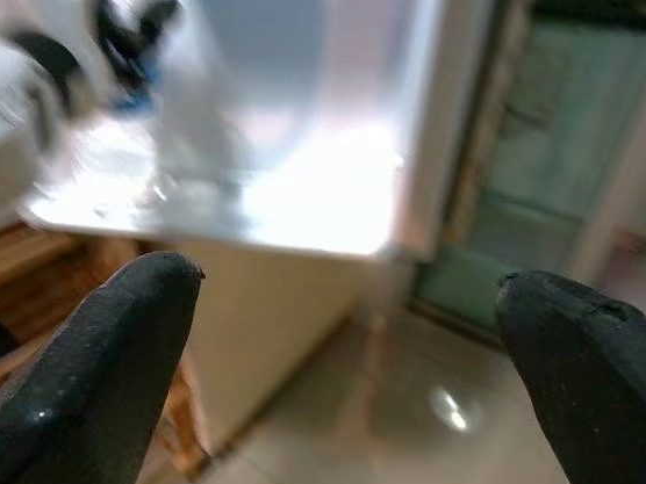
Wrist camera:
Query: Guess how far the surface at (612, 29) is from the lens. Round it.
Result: ~0.88 m
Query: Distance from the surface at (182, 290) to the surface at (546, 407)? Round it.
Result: ~0.07 m
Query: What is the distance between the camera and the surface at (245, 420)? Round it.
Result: ~0.93 m
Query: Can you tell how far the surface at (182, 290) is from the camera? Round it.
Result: ~0.09 m
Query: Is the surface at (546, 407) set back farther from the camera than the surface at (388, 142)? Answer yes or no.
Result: no
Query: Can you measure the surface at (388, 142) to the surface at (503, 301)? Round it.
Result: ~0.30 m
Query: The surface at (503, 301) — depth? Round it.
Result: ~0.10 m
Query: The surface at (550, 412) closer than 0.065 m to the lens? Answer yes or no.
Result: no
